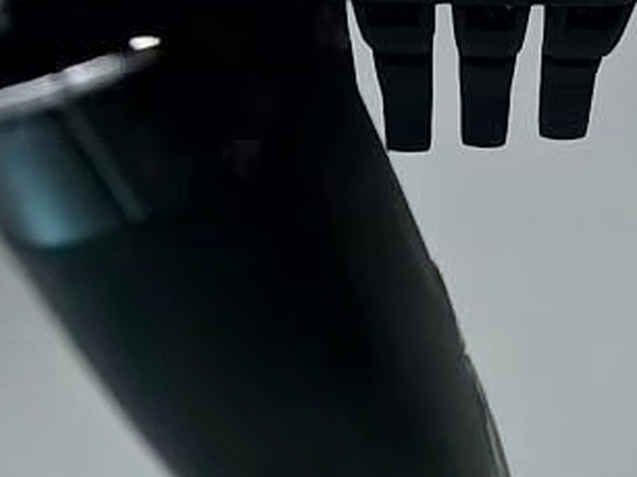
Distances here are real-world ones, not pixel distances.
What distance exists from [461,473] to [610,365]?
1.931 ft

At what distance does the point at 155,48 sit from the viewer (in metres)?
0.053

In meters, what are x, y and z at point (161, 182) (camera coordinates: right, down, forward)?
(-0.013, -0.005, 0.057)

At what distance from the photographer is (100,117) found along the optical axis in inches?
2.13

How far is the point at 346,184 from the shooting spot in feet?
0.202

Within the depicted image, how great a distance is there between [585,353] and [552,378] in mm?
42

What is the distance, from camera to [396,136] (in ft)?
0.556

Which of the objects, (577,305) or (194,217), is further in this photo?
(577,305)

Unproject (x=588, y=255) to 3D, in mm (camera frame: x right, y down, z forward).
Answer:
(268, 19, 591)

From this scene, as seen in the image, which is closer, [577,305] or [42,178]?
[42,178]

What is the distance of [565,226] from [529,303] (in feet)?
0.277

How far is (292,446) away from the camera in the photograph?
0.234 ft

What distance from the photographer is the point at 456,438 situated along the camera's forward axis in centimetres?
7.9

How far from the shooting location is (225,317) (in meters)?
0.064

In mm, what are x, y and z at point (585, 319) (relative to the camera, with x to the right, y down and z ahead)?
(265, 83, 593)

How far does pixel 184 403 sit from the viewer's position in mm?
68

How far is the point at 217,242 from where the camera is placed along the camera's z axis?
0.060 m

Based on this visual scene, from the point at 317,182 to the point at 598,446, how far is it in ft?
2.091
